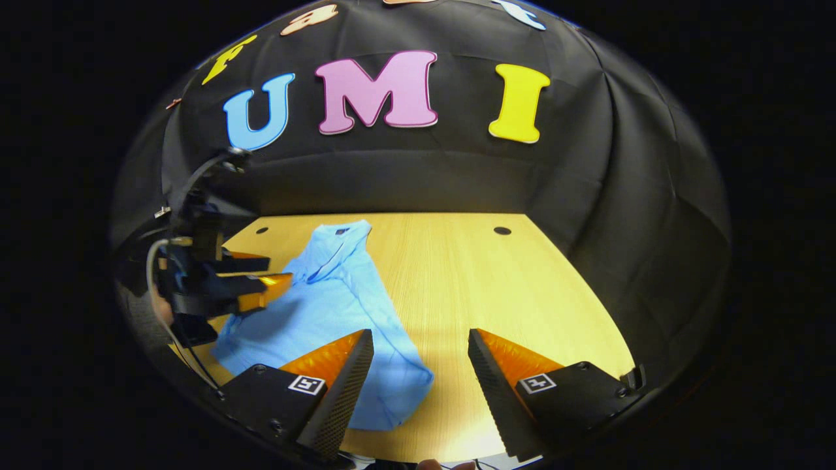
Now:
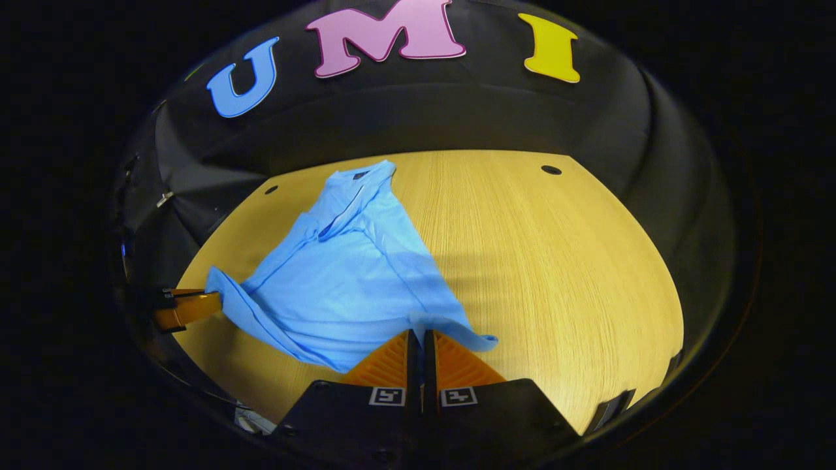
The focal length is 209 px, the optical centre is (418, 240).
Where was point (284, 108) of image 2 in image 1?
[283, 157]
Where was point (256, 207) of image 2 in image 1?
[247, 244]
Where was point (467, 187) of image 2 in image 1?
[427, 248]
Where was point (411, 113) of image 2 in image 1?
[388, 179]
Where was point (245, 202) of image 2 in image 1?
[237, 236]
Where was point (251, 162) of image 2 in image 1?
[247, 200]
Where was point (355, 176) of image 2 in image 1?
[337, 232]
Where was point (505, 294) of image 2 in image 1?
[444, 329]
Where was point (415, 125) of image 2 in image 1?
[390, 190]
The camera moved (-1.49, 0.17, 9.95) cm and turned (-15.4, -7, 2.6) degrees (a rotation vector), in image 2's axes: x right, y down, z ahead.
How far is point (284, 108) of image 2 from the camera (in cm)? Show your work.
Match in image 1: (283, 157)
Lens distortion: too large to triangulate
Estimated depth ≈ 38.9 cm
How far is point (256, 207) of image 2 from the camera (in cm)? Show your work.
Match in image 1: (247, 244)
Lens distortion: too large to triangulate
Estimated depth ≈ 48.9 cm
